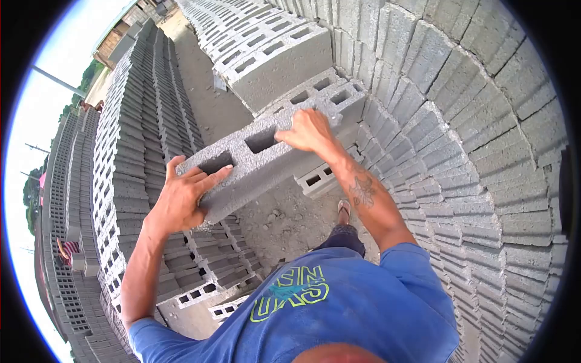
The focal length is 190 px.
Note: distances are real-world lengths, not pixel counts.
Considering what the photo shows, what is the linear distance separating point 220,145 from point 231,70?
38.3 centimetres

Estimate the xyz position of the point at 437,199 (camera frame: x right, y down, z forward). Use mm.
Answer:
(536, 26, 518)

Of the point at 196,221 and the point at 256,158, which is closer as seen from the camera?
the point at 196,221

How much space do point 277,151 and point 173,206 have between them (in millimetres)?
216

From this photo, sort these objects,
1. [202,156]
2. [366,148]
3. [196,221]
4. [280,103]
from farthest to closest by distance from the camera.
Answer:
[366,148] → [280,103] → [202,156] → [196,221]

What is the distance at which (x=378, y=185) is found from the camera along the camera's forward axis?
0.327 m

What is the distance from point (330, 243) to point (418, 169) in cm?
44.2

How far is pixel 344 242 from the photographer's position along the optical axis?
678 millimetres

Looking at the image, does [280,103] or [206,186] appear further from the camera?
[280,103]

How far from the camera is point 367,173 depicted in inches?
13.06

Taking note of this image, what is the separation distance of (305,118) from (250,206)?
112.9 cm

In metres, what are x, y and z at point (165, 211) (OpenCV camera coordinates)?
(-0.193, 0.031, 0.242)

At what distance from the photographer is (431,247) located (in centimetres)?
68.1

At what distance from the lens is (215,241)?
3.368ft

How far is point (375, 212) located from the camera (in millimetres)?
310

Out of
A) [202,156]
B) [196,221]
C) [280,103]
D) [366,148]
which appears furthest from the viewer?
[366,148]

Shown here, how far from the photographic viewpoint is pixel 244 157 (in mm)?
343

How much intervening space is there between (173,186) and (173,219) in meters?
0.053

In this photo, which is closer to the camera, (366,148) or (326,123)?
(326,123)

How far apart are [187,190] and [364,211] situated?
308 millimetres

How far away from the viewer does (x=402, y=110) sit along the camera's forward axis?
504 millimetres

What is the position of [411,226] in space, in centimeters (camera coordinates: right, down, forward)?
(66.6, 18.9, 84.1)

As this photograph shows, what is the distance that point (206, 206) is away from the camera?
0.320 m
